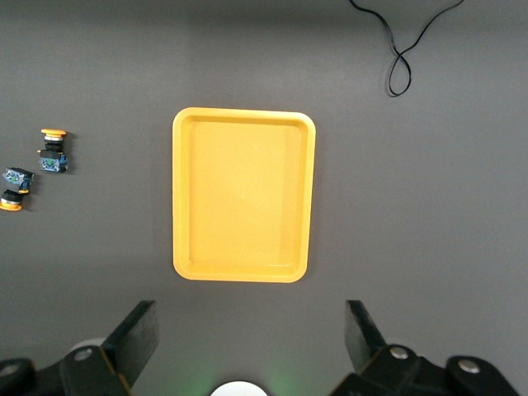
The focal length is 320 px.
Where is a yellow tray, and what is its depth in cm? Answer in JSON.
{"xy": [243, 207], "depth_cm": 64.5}
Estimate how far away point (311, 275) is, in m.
0.673
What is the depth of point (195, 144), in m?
0.622
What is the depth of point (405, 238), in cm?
66.5
